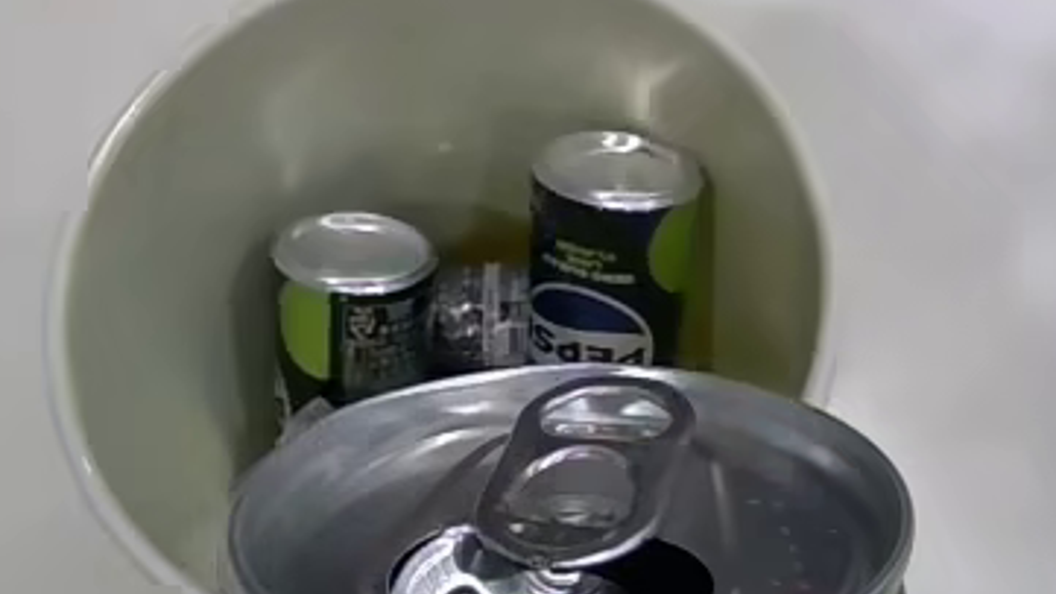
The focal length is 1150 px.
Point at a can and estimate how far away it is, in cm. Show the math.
Pixel: (609, 238)
Endpoints: (530, 246), (691, 252)
Size in pixels = √((691 - 530)² + (252 - 246)²) = 161 px
Physical size ≈ 5.0 cm
Distance = focal length × physical size / size in pixels = 1150 × 5.0 / 161 = 35.7 cm
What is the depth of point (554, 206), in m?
0.35
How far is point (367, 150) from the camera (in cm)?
38.6
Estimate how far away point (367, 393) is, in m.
0.36
